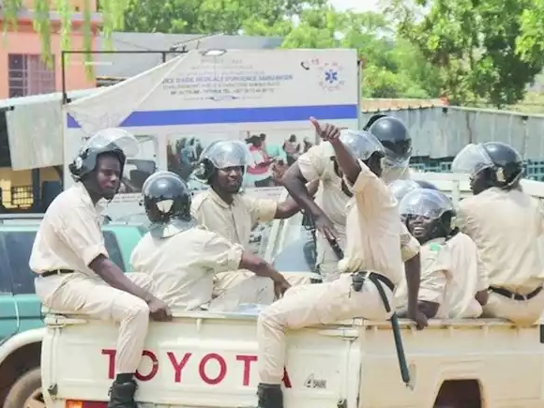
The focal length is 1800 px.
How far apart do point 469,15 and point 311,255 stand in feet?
99.7

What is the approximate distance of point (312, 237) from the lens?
10.4 metres

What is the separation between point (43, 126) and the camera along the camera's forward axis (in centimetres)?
2126

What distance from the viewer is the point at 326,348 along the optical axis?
803 cm

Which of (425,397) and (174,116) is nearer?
(425,397)

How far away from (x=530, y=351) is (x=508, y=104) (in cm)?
3378

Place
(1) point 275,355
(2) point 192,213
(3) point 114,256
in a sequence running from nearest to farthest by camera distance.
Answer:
(1) point 275,355 → (2) point 192,213 → (3) point 114,256

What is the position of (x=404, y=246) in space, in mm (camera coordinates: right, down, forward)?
(637, 202, 8668)

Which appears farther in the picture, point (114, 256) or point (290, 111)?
point (290, 111)

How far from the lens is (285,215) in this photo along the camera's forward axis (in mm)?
10098

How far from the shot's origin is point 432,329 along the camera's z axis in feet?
28.0

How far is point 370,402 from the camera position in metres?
8.00

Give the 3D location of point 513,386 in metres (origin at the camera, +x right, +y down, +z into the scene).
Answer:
(1.24, 0.94, 9.29)

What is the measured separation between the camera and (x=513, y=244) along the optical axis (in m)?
9.48

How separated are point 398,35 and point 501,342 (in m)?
34.0

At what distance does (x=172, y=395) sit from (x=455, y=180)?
262 cm

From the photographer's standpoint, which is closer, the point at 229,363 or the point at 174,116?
the point at 229,363

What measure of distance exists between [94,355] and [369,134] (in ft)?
5.65

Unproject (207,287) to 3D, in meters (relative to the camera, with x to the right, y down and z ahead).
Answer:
(-0.32, 0.42, 9.01)

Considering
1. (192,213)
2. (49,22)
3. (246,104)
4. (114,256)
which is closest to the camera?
(192,213)

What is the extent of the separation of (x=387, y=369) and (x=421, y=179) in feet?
7.24

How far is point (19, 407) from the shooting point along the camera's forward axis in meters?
13.4

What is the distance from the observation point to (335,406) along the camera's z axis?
798 centimetres
